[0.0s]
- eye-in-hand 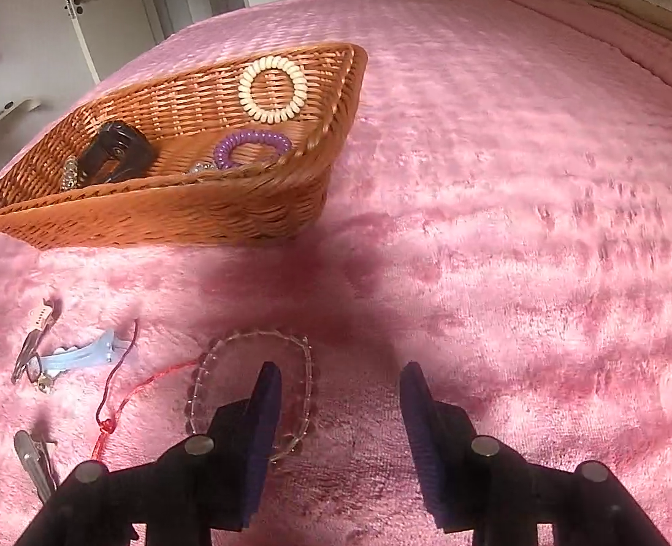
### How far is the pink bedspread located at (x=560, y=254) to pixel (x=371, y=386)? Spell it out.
Eleven centimetres.

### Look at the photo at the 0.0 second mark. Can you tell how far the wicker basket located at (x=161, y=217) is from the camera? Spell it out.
Seventeen centimetres.

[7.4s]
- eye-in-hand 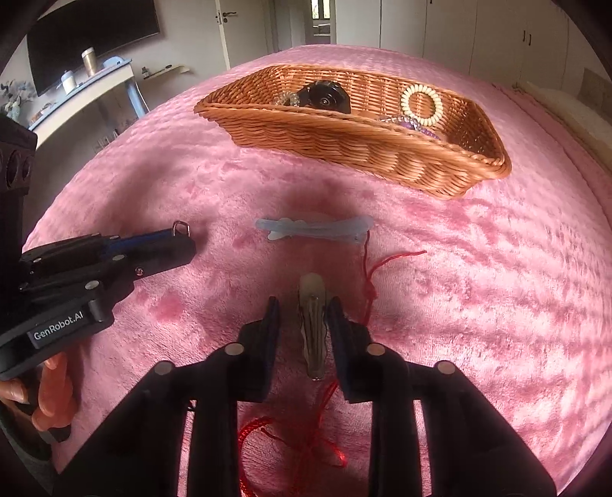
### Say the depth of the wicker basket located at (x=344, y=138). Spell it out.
Sixteen centimetres.

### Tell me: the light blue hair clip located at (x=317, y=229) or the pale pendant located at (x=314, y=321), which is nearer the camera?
The pale pendant.

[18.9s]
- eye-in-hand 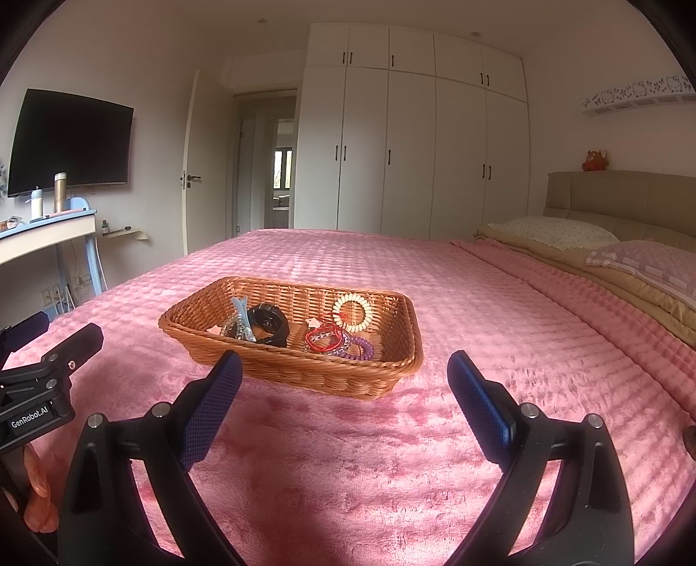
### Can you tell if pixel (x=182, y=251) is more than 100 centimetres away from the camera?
Yes.

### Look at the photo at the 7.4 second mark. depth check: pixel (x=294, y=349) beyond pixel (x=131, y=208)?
No.

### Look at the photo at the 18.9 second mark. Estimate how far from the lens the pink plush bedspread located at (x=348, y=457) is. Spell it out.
Eighteen centimetres.

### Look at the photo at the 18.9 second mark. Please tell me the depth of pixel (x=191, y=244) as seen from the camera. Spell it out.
Two hundred twelve centimetres.

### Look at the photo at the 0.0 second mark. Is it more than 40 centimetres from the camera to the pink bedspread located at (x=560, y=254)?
No.

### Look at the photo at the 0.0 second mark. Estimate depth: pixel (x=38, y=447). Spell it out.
Twelve centimetres.

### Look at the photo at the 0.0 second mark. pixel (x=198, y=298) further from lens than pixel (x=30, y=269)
No.

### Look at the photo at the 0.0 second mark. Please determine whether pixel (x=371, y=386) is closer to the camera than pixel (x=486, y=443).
No.

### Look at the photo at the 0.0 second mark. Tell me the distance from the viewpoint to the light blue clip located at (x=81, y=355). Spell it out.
Fifteen centimetres.

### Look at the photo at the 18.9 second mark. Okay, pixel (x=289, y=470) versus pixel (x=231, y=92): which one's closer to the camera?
Pixel (x=289, y=470).

